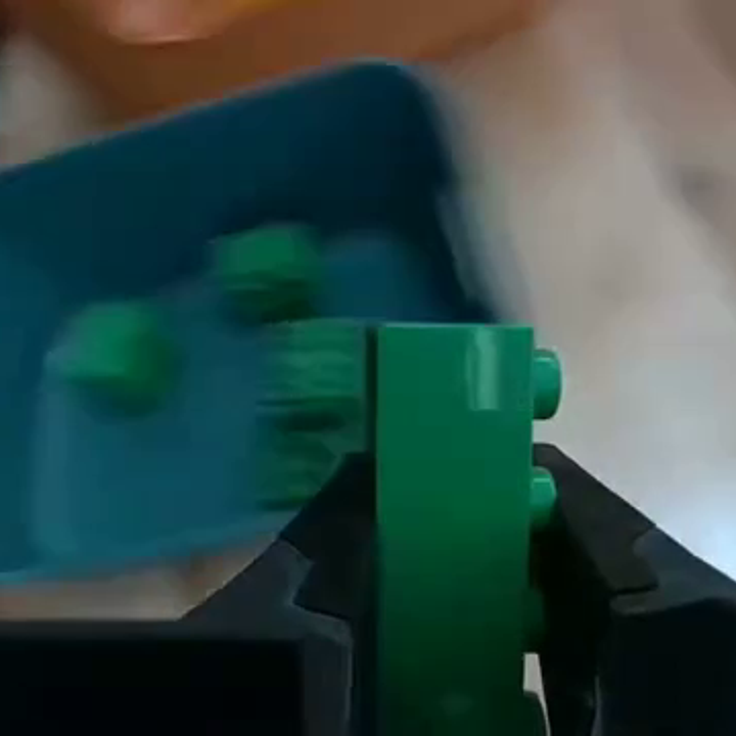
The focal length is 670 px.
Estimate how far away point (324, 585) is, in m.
0.07
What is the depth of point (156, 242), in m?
0.28
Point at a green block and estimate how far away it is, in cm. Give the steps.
Pixel: (115, 350)
Endpoints: (95, 398), (144, 305)
Span in pixels = √((144 − 95)² + (398 − 305)²) = 105 px
True span ≈ 4.4 cm
Depth = focal length × true span ÷ span in pixels = 670 × 4.4 ÷ 105 = 28.1 cm
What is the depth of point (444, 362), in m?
0.07
